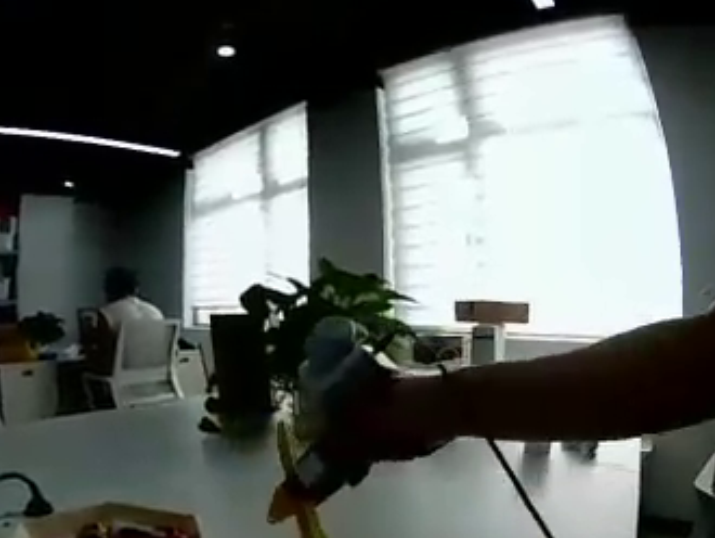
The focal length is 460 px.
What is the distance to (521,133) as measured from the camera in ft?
7.60

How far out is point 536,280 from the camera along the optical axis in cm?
223.4

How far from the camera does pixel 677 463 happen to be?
160.5cm

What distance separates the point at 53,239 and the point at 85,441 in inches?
177.84

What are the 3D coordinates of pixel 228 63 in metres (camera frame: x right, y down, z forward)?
(-0.899, -1.592, 3.121)

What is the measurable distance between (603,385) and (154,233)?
4.82m

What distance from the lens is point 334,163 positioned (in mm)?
3046

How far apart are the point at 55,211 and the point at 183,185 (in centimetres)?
162.9

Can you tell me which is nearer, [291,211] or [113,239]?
[291,211]

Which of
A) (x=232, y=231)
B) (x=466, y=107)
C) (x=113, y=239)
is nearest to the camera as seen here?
(x=466, y=107)

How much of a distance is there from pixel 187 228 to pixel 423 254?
2.52 m

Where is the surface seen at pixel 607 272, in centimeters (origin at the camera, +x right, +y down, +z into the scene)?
(123.3, -4.0, 200.8)

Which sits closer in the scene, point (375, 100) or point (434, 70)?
point (434, 70)

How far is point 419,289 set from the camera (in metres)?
2.64

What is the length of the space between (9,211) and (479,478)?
5310 mm

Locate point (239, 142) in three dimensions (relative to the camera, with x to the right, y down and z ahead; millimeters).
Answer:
(-993, -1144, 3822)

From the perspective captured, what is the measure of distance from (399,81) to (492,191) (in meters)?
0.99

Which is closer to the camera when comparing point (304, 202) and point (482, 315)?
point (482, 315)

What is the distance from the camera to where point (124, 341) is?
2334 mm

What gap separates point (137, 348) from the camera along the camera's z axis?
2.40 metres

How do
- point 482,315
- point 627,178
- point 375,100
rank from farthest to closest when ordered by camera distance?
point 375,100
point 627,178
point 482,315

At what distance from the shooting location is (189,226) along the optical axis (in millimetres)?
4146

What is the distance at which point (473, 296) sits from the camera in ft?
8.00
